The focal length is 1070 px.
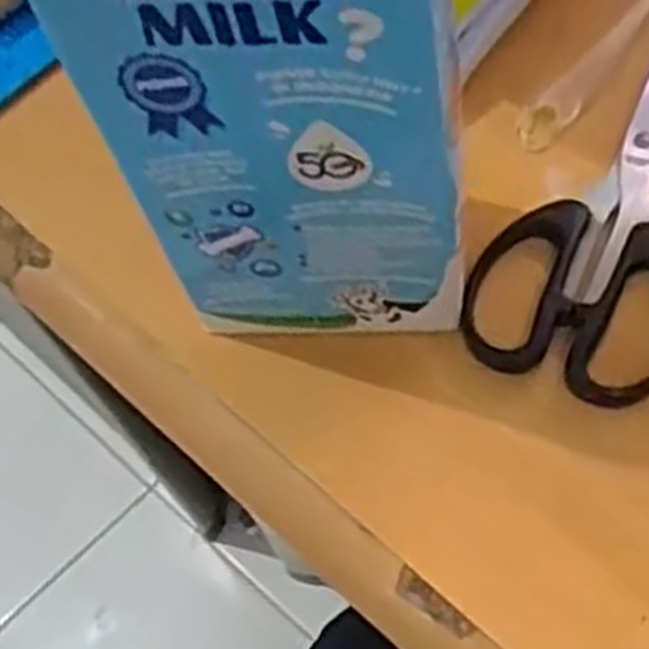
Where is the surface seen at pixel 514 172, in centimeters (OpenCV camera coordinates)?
(7.2, -5.7, 40.1)

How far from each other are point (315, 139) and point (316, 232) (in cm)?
4.1

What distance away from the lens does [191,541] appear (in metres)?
1.199

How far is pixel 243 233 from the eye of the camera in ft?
1.092

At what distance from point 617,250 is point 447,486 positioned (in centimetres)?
10.6

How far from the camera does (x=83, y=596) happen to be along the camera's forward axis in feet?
3.852

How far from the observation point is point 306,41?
10.39 inches

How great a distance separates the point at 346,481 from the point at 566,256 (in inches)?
4.41

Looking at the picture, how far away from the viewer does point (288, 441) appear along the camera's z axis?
0.365 m

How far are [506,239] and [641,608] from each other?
5.45 inches

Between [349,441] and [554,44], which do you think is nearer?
[349,441]

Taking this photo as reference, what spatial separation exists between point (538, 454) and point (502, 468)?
13mm

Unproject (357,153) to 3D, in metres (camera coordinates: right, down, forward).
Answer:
(0.009, -0.046, 0.295)

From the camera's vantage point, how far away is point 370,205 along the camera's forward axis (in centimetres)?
31.4

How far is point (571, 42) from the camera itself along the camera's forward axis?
0.431m

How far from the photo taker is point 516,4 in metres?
0.433

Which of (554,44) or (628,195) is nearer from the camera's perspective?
(628,195)

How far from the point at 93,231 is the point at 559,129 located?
187 millimetres

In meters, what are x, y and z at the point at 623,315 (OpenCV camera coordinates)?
(0.104, -0.003, 0.365)

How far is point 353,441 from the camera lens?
362 mm
